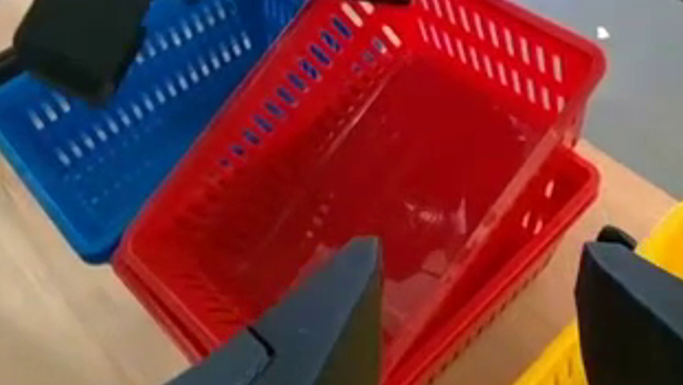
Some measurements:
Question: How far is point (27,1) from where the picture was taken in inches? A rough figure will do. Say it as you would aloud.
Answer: Twenty-eight inches.

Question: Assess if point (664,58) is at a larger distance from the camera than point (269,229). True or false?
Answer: True.

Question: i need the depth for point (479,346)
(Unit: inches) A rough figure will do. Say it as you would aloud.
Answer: Seventeen inches.

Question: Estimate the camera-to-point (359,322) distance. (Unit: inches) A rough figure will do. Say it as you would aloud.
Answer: Three inches.

